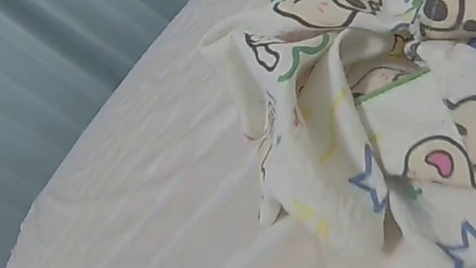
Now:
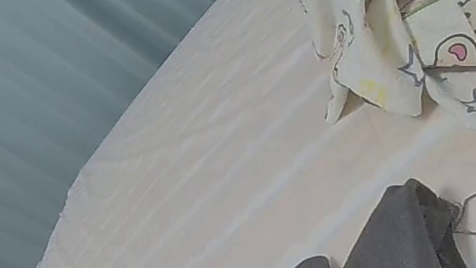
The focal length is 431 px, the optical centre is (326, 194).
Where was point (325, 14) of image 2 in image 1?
[247, 87]
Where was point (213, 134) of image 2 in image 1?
[146, 200]
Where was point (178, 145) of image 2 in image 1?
[114, 203]
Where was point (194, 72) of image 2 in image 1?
[140, 108]
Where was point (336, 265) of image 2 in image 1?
out of view
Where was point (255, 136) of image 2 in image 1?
[185, 217]
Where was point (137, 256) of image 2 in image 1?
out of view
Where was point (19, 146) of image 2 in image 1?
out of view
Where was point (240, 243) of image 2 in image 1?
out of view
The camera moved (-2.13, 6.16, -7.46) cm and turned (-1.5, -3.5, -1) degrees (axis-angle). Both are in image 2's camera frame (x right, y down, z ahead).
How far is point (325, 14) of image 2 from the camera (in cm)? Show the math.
In image 1: (247, 87)
Lens distortion: too large to triangulate
Depth ≈ 26.3 cm
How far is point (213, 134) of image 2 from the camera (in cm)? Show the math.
In image 1: (146, 200)
Lens distortion: too large to triangulate
Depth ≈ 49.3 cm
